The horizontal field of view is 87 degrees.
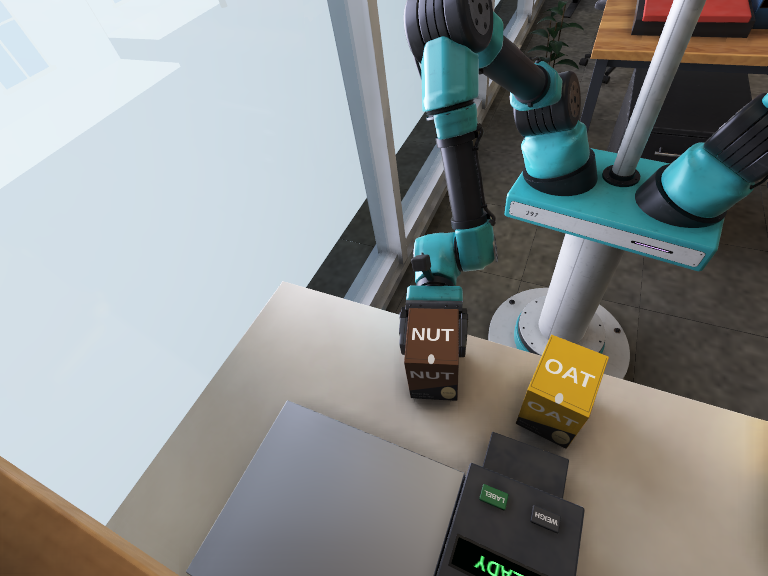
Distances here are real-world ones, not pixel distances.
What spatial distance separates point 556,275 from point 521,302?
1.536 feet

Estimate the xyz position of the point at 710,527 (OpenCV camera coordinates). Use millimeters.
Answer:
(432, 317, 533)

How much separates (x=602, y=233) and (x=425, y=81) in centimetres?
63.8

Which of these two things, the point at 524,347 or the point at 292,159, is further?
the point at 292,159

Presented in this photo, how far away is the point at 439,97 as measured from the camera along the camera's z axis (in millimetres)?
604

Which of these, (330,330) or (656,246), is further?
(656,246)

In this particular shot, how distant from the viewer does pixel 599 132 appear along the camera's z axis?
255.8 centimetres

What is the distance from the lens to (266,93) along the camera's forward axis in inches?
462.86

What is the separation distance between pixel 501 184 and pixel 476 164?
1832 millimetres

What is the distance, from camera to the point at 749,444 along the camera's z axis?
0.587m

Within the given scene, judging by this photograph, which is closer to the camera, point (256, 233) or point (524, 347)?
point (524, 347)

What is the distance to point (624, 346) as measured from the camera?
5.223 ft

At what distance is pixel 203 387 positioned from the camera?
232.74 inches

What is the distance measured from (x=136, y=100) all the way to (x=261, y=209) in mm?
7984

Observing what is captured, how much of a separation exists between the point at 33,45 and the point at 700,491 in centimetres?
1820.2

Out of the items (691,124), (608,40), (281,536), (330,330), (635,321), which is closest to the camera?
(281,536)

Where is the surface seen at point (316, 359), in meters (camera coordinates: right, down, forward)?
(-0.129, 0.137, 0.770)

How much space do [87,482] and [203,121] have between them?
30.711 feet

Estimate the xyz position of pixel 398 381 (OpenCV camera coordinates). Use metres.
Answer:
(0.026, 0.167, 0.720)

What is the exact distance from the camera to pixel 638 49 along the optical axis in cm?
136.1

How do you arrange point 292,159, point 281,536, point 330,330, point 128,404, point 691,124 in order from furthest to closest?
1. point 292,159
2. point 128,404
3. point 691,124
4. point 330,330
5. point 281,536

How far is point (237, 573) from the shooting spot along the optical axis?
0.511 m

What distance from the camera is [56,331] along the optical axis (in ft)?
22.896
